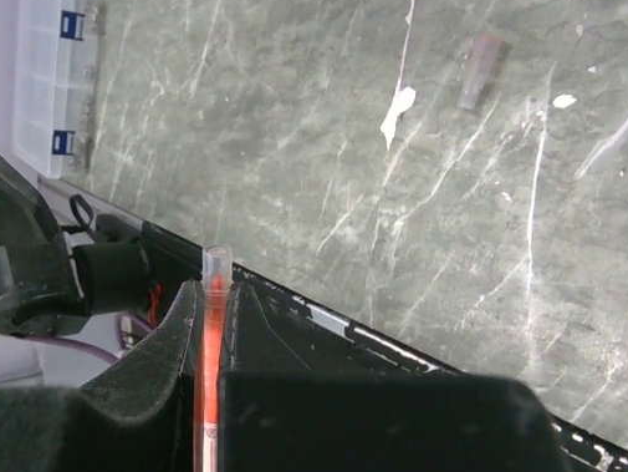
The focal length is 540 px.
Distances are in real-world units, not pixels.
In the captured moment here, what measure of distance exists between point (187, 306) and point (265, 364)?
0.126 feet

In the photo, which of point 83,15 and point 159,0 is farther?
point 83,15

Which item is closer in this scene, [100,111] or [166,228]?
[166,228]

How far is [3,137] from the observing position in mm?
623

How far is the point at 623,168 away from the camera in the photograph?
0.23m

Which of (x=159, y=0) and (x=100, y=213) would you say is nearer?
(x=159, y=0)

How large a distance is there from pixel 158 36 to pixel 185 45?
4.6 cm

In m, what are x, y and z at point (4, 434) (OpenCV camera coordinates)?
(-0.019, 0.012, 0.031)

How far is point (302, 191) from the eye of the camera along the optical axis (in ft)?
1.14

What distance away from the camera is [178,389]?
0.07 metres

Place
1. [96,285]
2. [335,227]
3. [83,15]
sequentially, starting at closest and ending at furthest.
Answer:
[335,227] < [96,285] < [83,15]

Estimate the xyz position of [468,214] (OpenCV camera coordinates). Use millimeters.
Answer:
(74, -10, 273)

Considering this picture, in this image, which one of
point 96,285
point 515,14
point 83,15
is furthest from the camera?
point 83,15

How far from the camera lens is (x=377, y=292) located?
0.31 metres

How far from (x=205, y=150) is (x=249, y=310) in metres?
0.32

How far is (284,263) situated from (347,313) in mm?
60

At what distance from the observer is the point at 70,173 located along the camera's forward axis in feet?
1.85

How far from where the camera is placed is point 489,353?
270mm

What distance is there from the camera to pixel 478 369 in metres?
0.27

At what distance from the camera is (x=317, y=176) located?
339 millimetres

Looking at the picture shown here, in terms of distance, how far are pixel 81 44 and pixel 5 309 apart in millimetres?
296

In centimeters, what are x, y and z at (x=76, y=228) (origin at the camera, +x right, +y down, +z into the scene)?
(-25.7, -0.8, 55.7)

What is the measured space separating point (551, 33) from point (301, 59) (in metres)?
0.15
